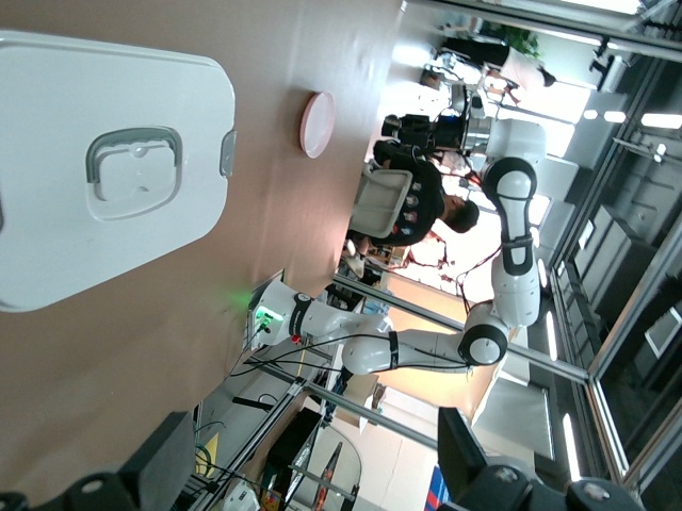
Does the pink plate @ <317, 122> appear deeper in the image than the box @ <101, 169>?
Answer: yes
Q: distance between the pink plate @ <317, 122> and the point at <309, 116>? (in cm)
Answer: Somewhere around 5.5 cm.
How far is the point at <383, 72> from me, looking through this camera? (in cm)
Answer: 154.4 cm, roughly.
